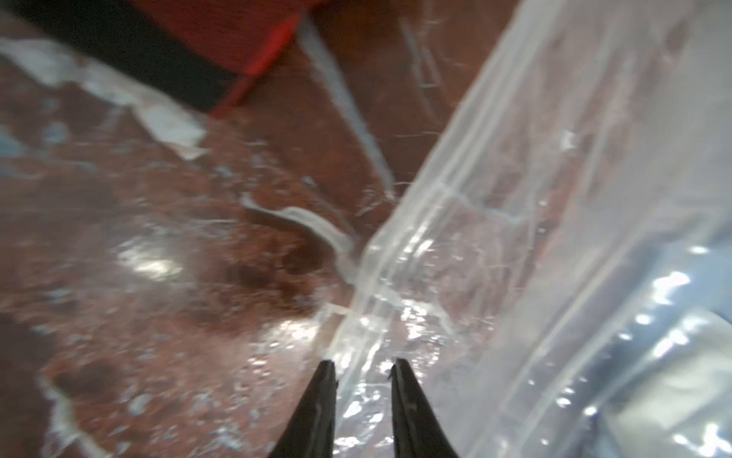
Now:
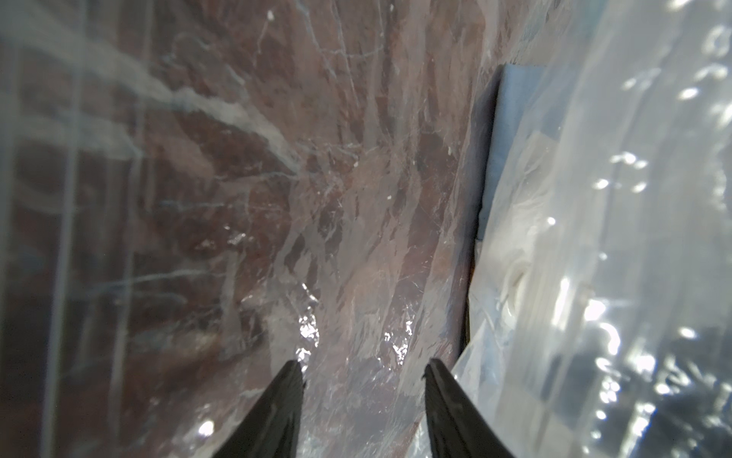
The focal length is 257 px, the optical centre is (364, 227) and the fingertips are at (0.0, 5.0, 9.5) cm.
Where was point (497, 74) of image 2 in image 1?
[645, 250]
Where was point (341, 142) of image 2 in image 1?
[483, 316]
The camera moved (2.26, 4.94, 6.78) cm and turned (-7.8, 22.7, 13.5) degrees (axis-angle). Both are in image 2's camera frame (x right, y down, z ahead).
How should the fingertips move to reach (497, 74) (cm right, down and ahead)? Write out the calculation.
Match in image 1: (645, 250)
Lens distortion: small, but non-square pixels can throw off triangulation
Depth ≈ 19.4 cm
Right of the camera ≈ 10.1 cm
Down from the camera ≈ -10.8 cm
From the fingertips = (right, down, depth) - fingertips = (10.1, -10.8, 19.4) - (0.0, 5.0, 9.5) = (10.1, -15.8, 9.9) cm
Would closing now pinch that exact spot? no
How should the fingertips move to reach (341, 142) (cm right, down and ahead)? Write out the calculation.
Match in image 1: (483, 316)
Lens distortion: small, but non-square pixels can throw off triangulation
Depth ≈ 10.5 cm
Right of the camera ≈ -1.0 cm
Down from the camera ≈ -3.2 cm
From the fingertips = (right, down, depth) - fingertips = (-1.0, -3.2, 10.5) - (0.0, 5.0, 9.5) = (-1.0, -8.2, 1.0) cm
Would closing now pinch that exact spot? no
